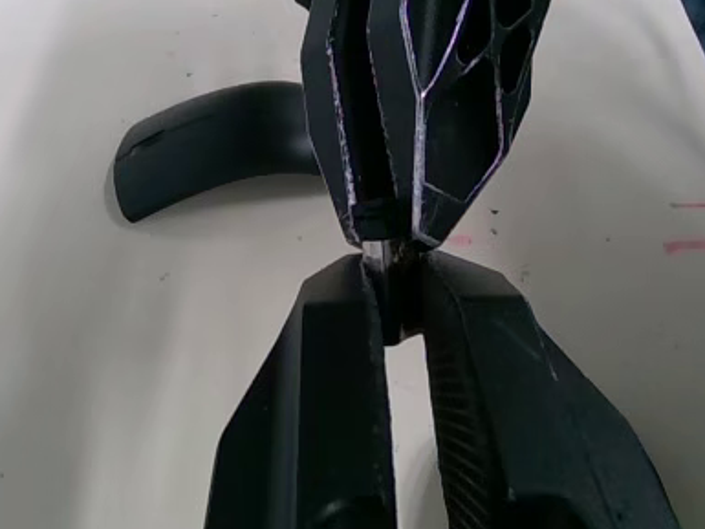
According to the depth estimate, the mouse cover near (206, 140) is 290 mm from the camera.
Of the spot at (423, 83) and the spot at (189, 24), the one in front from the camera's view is the spot at (423, 83).
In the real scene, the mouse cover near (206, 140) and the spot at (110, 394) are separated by 106 mm, point to point.
